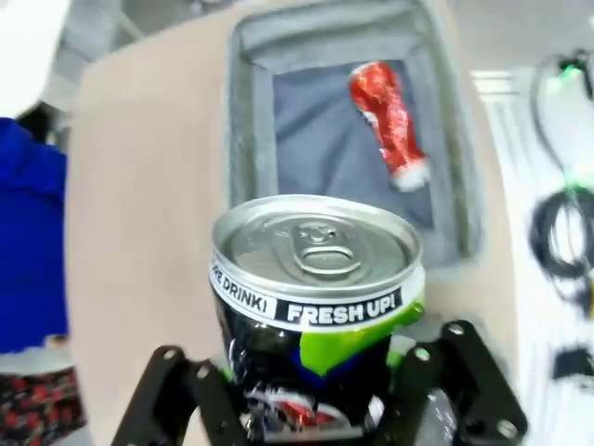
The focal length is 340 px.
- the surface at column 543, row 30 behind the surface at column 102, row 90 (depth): 11cm
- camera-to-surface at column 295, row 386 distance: 10cm
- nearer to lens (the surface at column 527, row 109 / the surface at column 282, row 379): The surface at column 282, row 379
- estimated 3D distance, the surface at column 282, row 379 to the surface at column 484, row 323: 30cm
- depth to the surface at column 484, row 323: 31cm
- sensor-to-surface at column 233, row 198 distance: 30cm
